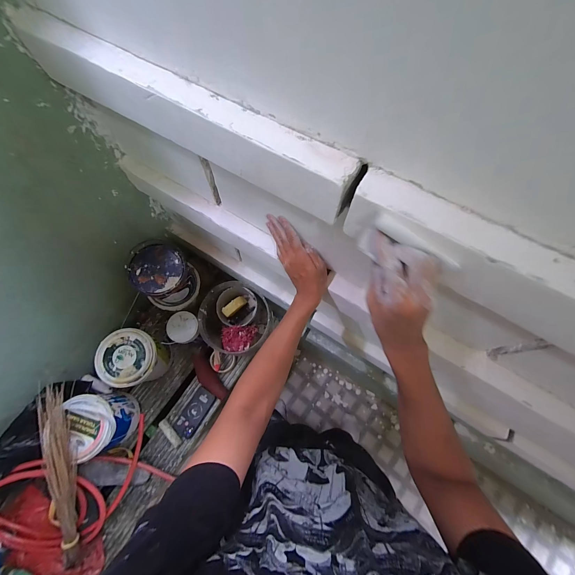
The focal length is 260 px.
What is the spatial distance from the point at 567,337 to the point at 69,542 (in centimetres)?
121.7

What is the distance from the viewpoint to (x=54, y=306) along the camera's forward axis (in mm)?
743

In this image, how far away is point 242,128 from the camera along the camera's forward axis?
0.313 metres

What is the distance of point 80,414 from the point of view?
74.8cm

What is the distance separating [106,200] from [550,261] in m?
0.873

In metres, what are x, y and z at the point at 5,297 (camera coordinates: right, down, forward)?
(-0.694, 0.025, 0.636)

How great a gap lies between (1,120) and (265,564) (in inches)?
29.22

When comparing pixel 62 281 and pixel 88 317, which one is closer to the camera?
pixel 62 281

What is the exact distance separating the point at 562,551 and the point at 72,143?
2.432m

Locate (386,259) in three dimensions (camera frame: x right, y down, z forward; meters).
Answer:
(0.107, -0.030, 0.279)

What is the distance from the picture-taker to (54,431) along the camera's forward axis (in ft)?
2.229

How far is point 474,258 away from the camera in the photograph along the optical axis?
26.0 centimetres

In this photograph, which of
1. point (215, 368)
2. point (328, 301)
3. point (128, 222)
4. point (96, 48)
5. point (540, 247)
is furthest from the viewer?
point (215, 368)

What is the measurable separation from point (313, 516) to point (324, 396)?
124.6 cm

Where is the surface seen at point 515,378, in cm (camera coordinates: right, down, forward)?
(41.2, 16.5, 46.7)

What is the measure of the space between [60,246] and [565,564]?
238.4cm

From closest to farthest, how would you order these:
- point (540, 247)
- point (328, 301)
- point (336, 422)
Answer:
point (540, 247), point (328, 301), point (336, 422)

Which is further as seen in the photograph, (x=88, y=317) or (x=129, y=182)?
(x=88, y=317)

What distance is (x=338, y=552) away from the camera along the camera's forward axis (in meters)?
0.245

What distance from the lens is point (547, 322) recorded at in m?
0.276

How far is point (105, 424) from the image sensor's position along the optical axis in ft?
2.458

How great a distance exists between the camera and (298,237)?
0.492 metres

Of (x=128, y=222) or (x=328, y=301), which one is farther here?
(x=128, y=222)
